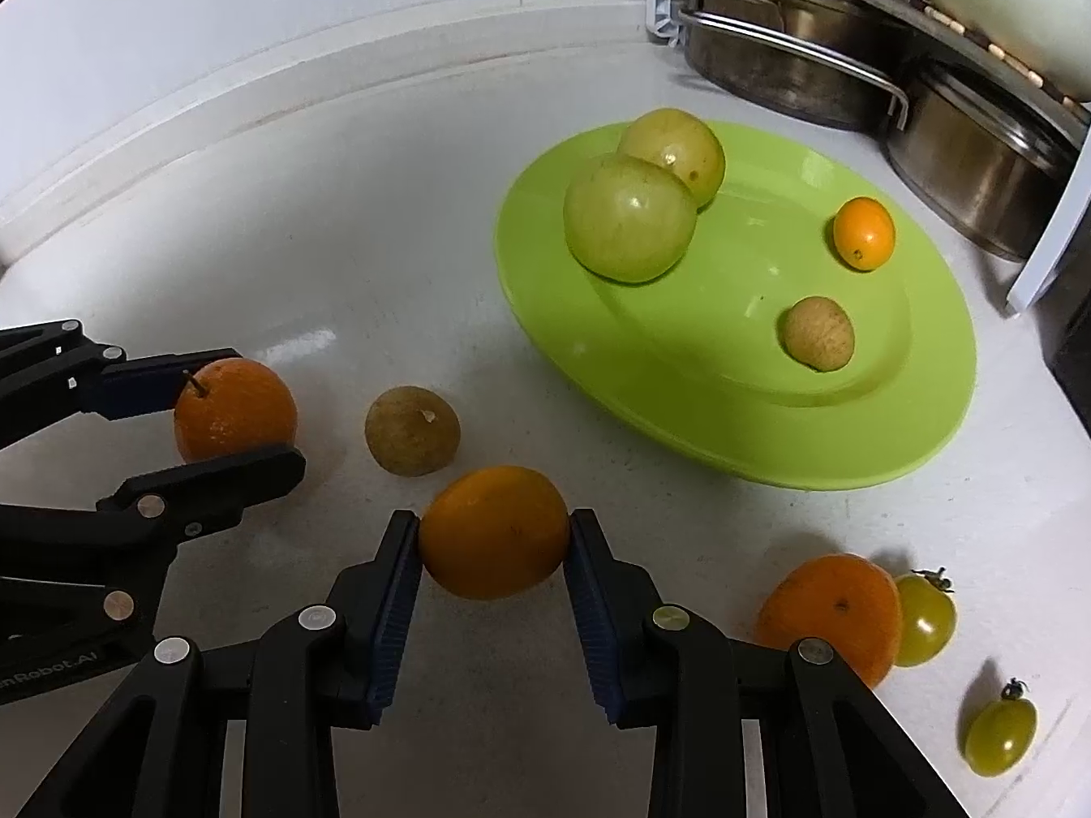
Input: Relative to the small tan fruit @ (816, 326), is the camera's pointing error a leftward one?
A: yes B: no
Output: A
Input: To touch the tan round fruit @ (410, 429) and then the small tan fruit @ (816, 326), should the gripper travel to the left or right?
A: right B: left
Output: A
